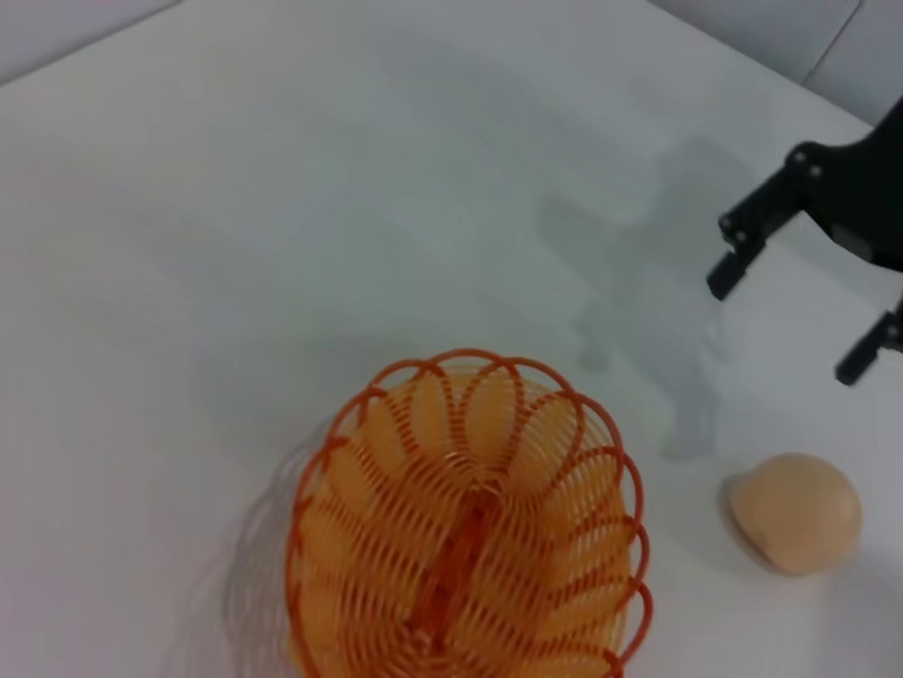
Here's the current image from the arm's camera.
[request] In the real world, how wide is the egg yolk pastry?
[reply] Roughly 5.8cm.
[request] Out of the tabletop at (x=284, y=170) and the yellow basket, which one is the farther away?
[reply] Probably the tabletop.
